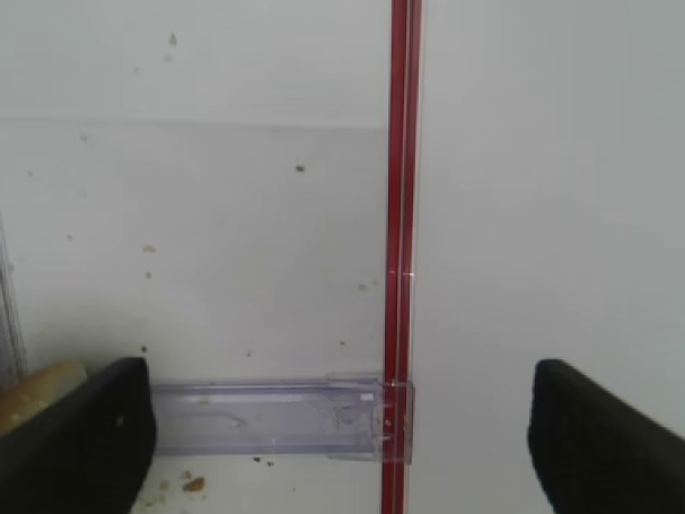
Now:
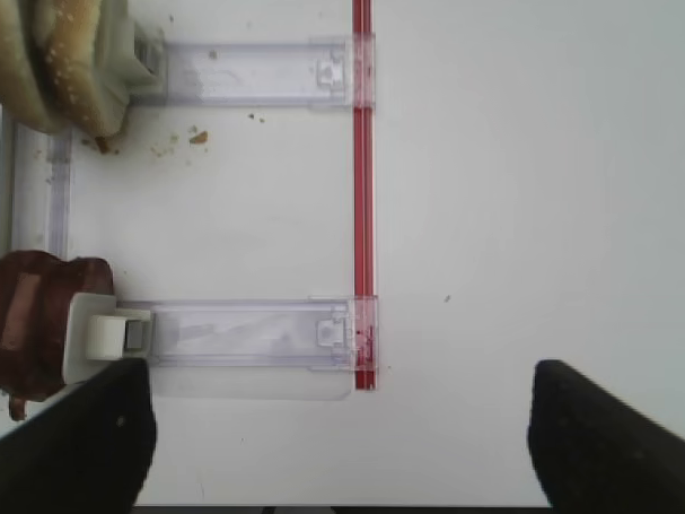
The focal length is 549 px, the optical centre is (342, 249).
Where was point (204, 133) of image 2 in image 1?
[200, 479]
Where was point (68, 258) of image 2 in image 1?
out of view
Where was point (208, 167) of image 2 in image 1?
out of view
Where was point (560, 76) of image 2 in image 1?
hidden
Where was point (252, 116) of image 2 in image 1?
[257, 460]
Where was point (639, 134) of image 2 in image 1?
out of view
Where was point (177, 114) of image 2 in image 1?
[167, 461]
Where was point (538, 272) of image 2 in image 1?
out of view
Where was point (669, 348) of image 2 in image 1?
out of view
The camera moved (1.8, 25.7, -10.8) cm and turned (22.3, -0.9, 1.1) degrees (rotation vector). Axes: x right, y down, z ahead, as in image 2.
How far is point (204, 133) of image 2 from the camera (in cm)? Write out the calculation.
In image 1: (200, 479)
Lens distortion: small
With the camera's turn undone = (200, 479) rotated by (-22.3, 0.9, -1.1) degrees = (176, 800)
Parallax in y = 800 - 133 = 667 px
Pixels from centre = 800 - 249 = 551 px
Depth = (focal length * move down - pixels from centre * move ahead) / parallax = (549 * 25.7 - 551 * (-10.8)) / 667 = (14109.3 - (-5950.8)) / 667 = 20060.1 / 667 = 30.1 cm
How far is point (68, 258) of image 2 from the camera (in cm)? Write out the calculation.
In image 1: out of view, so can't triangulate
Estimated depth ≈ 29.4 cm
